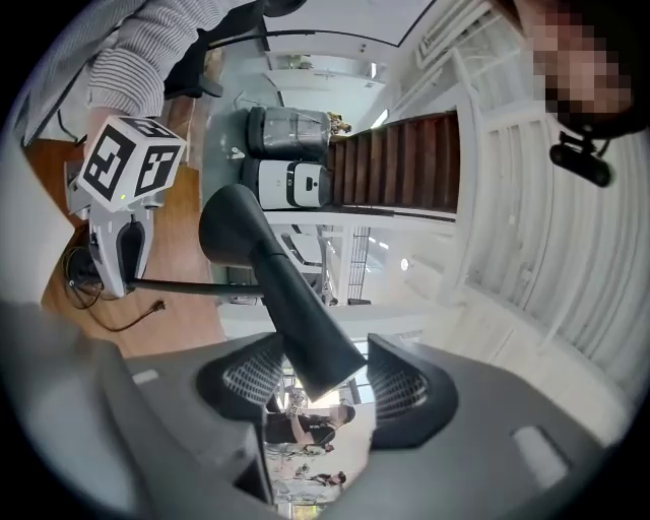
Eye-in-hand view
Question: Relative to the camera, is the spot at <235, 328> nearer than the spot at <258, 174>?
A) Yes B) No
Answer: A)

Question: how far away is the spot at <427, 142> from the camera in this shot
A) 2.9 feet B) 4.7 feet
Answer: B)

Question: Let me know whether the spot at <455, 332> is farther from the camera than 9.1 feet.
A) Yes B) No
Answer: B)

